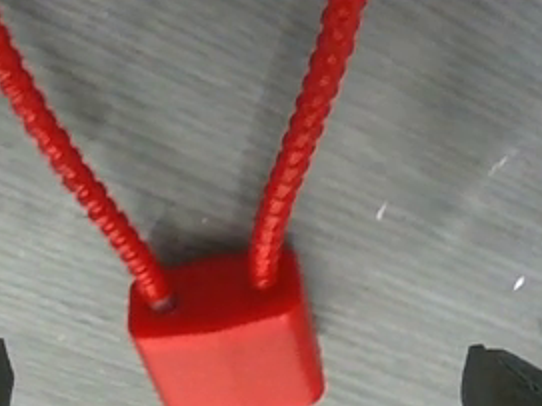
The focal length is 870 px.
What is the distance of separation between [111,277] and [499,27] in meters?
0.09

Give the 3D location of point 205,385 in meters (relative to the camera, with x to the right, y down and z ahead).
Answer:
(-0.013, 0.035, 0.166)

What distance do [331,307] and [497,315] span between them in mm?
34

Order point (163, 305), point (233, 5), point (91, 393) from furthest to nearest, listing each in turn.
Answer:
point (91, 393) > point (163, 305) > point (233, 5)

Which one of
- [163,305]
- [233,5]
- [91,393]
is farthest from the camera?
[91,393]

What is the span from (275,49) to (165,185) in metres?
0.04

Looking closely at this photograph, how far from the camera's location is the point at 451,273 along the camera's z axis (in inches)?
6.76

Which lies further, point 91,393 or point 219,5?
point 91,393

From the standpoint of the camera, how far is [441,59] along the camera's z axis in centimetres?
13.9

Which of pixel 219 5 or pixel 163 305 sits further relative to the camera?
pixel 163 305

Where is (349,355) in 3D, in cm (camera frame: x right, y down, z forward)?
(1.7, 3.4, 19.1)

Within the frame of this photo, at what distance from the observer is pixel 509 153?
0.494ft

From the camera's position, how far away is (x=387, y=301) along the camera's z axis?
0.583 feet

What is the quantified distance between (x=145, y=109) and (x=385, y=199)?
0.152 ft

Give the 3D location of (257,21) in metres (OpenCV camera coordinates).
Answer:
(-0.002, -0.028, 0.134)

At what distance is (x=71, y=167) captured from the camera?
0.451ft

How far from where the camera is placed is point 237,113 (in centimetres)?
14.7

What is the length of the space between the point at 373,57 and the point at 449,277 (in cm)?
5.4

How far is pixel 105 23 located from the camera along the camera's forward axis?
0.444ft

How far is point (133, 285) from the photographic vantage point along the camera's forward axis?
16.3 cm

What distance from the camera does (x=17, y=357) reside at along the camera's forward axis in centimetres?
19.4

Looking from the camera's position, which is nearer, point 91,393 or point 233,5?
point 233,5
